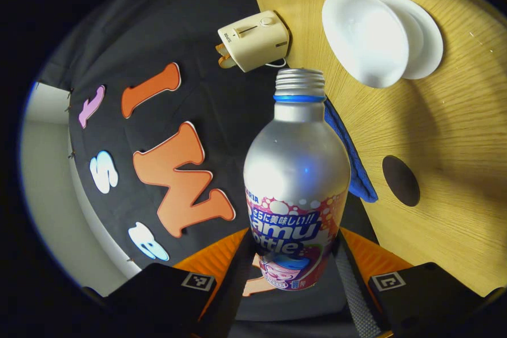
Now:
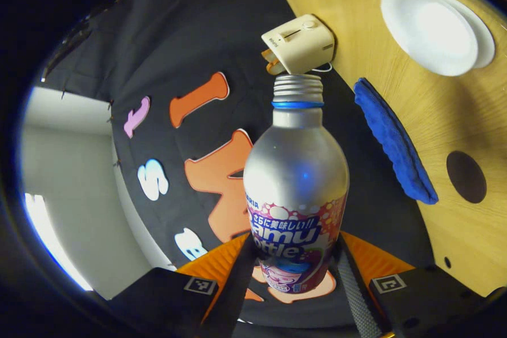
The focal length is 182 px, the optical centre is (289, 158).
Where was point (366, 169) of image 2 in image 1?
hidden
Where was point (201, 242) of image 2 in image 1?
[153, 236]
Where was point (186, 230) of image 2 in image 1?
[138, 224]
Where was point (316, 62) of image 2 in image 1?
[267, 58]
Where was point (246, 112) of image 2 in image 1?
[195, 104]
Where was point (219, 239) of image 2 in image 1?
[170, 233]
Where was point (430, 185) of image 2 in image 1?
[370, 185]
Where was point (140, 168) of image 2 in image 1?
[92, 160]
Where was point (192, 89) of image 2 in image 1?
[145, 79]
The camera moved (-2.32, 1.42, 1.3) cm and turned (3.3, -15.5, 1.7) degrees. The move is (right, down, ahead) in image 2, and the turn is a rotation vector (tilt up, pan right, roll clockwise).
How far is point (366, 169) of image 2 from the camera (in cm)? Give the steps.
Same point in image 1: hidden, so can't triangulate
Depth ≈ 49.6 cm
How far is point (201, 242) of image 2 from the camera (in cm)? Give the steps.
Same point in image 1: (153, 236)
Lens distortion: too large to triangulate
Depth ≈ 61.5 cm
